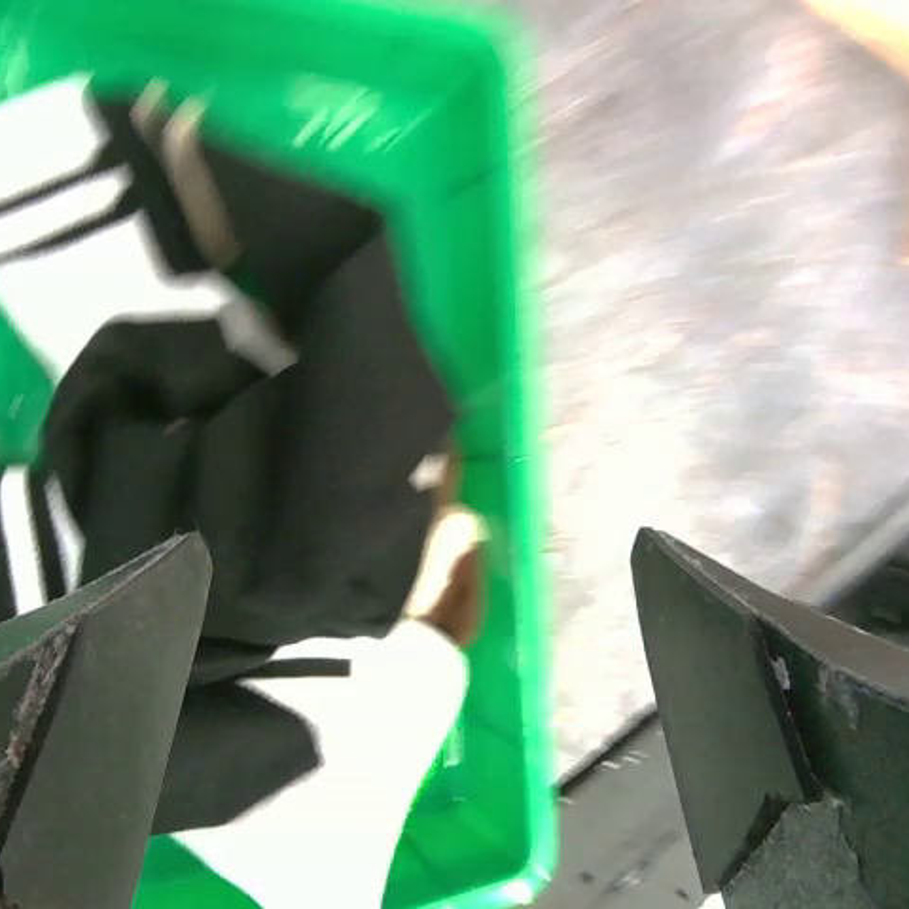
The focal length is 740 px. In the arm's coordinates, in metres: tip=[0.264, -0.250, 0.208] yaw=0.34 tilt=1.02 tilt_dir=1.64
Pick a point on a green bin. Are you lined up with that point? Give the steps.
Green bin: pixel (381, 103)
Spot straight below the gripper: (280, 537)
Offset right in the picture: about 0.057 m
Offset up in the picture: about 0.202 m
Picture right, in the arm's axes = (cos(yaw), sin(yaw)) = (cos(0.34), sin(0.34)) = (0.943, 0.333)
Picture up, in the arm's axes = (-sin(yaw), cos(yaw)) = (-0.333, 0.943)
Move = offset right * picture right + offset up * picture up = 0.057 * (0.943, 0.333) + 0.202 * (-0.333, 0.943) = (-0.014, 0.209) m
Target = tip + move = (0.264, -0.250) + (-0.014, 0.209) = (0.250, -0.041) m
Distance to move = sqrt((-0.014)^2 + 0.209^2) = 0.209 m
Lined up (within 0.02 m)? 0.209 >= 0.02, so no
